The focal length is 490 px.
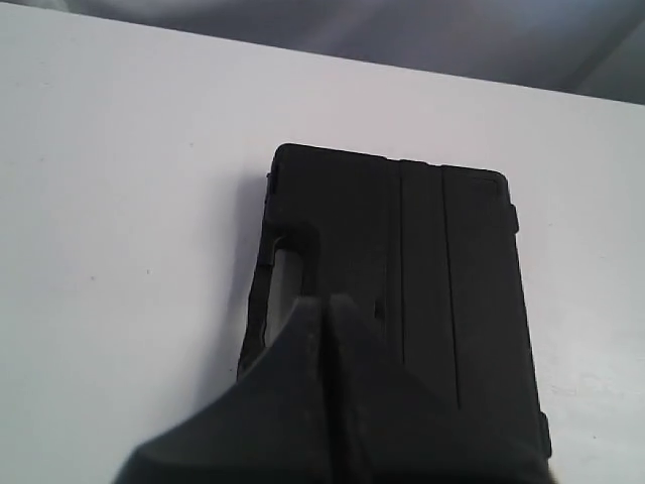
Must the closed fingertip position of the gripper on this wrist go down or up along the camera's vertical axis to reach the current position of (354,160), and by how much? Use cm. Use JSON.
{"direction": "up", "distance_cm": 8.4}

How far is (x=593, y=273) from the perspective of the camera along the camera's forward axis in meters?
0.48

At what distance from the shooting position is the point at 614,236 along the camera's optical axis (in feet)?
1.67

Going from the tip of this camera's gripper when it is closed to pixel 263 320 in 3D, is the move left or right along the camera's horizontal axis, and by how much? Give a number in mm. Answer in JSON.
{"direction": "left", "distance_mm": 47}

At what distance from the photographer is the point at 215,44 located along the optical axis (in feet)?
1.87

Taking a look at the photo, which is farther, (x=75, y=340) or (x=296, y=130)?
(x=296, y=130)

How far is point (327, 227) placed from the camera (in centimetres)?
40.5

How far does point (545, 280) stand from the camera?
473 millimetres

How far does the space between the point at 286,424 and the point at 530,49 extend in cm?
81.3

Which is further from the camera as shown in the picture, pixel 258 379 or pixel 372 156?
pixel 372 156

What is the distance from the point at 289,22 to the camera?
70.8cm

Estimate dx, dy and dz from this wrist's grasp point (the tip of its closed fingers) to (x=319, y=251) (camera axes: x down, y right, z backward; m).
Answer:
(-0.006, -0.002, -0.273)

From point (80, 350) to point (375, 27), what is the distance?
0.57 metres

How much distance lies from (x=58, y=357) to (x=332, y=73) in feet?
1.30

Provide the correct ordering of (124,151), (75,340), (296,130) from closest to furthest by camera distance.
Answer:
(75,340)
(124,151)
(296,130)

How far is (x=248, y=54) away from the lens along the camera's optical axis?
570 millimetres

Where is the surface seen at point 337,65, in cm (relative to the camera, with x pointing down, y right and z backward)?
(-18.0, 1.9, -58.0)

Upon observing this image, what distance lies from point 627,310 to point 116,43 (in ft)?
1.93

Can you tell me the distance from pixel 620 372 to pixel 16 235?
1.752 feet

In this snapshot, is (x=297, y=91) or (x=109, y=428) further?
(x=297, y=91)

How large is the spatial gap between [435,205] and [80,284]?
30.6 cm

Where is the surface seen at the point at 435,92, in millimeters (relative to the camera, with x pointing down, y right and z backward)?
(-148, 134, -578)

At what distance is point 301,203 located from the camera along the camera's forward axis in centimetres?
41.3

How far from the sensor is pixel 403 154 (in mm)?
526

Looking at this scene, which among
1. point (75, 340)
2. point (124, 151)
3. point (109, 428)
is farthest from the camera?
point (124, 151)

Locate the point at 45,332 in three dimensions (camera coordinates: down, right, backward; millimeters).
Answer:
(88, -214, -391)

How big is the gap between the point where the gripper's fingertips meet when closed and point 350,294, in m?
0.26
